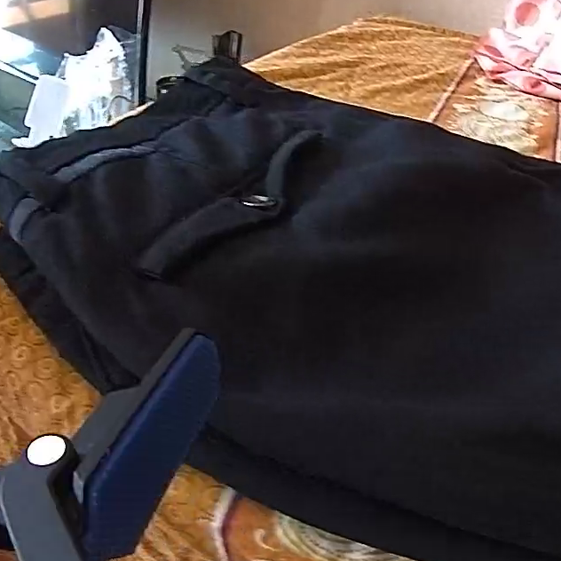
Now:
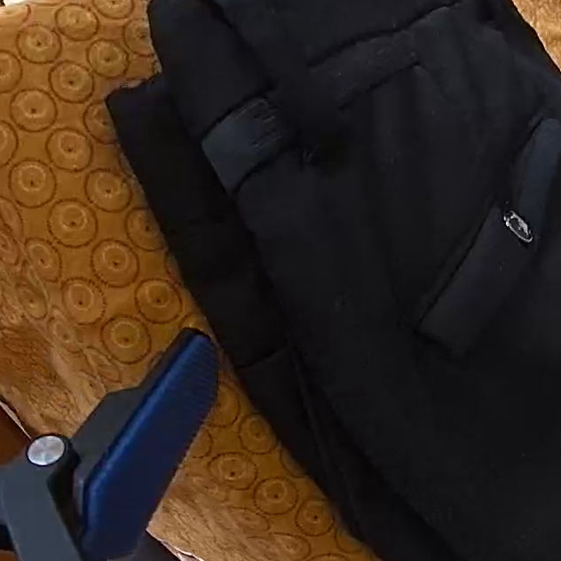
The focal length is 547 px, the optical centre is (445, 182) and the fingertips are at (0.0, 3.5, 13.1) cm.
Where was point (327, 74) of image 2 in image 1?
[63, 173]
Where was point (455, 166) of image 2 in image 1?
[176, 189]
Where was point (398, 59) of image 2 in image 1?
[126, 154]
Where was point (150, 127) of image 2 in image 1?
out of view
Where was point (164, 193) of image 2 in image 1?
[5, 268]
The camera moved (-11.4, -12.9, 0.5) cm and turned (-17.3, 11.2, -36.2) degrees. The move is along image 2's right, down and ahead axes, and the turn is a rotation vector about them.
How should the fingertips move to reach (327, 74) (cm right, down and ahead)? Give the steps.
In image 1: (63, 173)
Lens distortion: too large to triangulate
Depth by eye ≈ 12.9 cm
Right of the camera = (x - centre x) × depth / focal length = (327 - 445) × 12.9 / 547 = -2.8 cm
Down from the camera = (y - centre y) × depth / focal length = (74 - 182) × 12.9 / 547 = -2.5 cm
Offset = (right, down, depth) - fingertips = (-2.8, -2.5, 12.9) - (0.0, 3.5, 13.1) = (-2.8, -6.0, -0.2) cm
Would the fingertips close on that exact spot? no
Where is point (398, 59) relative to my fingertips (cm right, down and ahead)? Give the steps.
In image 1: (126, 154)
Lens distortion: too large to triangulate
Depth by eye ≈ 16.0 cm
Right of the camera = (x - centre x) × depth / focal length = (398 - 445) × 16.0 / 547 = -1.4 cm
Down from the camera = (y - centre y) × depth / focal length = (59 - 182) × 16.0 / 547 = -3.6 cm
Offset = (right, down, depth) - fingertips = (-1.4, -3.6, 16.0) - (0.0, 3.5, 13.1) = (-1.4, -7.1, 2.9) cm
Would the fingertips close on that exact spot? no
